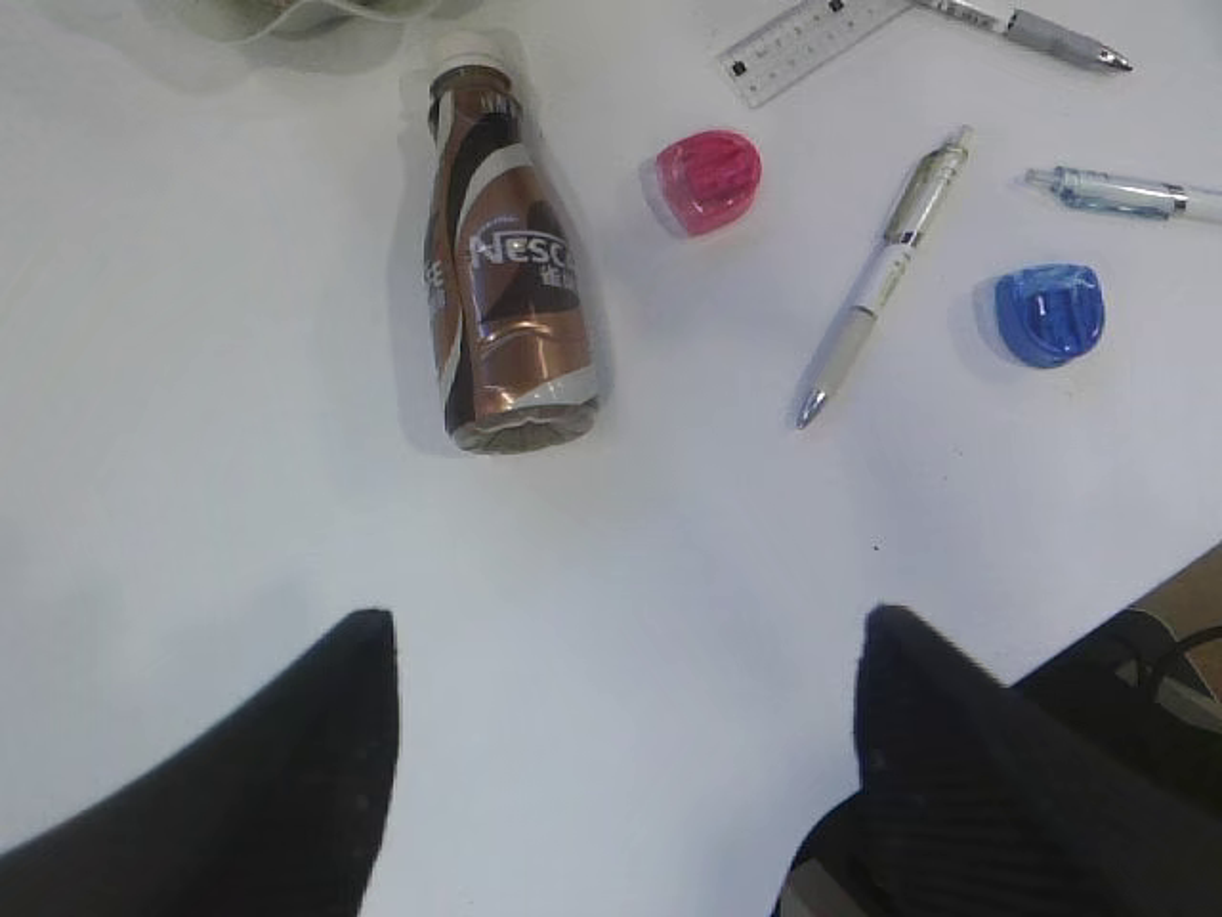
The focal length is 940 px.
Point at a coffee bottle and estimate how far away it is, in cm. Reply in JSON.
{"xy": [510, 342], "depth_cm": 33.0}
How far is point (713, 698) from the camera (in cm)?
36.1
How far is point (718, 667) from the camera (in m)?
0.36
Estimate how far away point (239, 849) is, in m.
0.07
